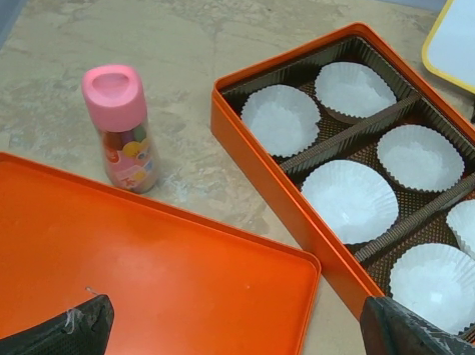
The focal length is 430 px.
For the orange box seen at (355,264) and the orange lid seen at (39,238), the object closer to the fingertips of the gripper is the orange box.
Looking at the image, the orange box seen at (355,264) is positioned relative to the pink-capped bottle in this vertical direction: down.
To line the pink-capped bottle up with the gripper, the robot's other arm would have to move it in this image to the right.
